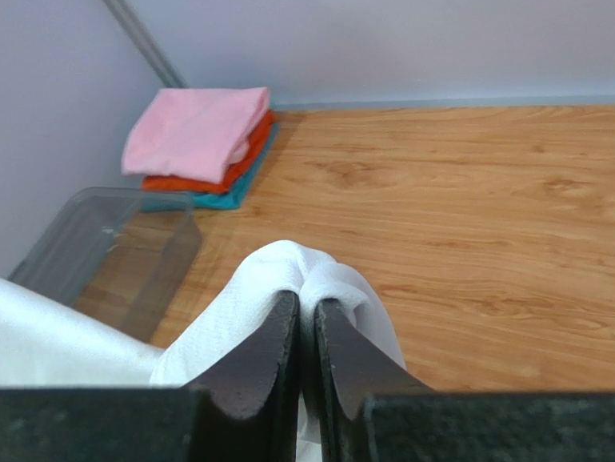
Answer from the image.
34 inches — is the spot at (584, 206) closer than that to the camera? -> yes
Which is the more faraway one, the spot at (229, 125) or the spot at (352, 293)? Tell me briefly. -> The spot at (229, 125) is farther.
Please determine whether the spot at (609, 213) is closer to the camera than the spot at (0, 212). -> yes
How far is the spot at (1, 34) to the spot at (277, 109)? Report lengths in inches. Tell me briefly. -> Looks like 18.6 inches.
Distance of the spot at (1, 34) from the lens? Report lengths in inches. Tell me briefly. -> 31.3 inches, roughly.
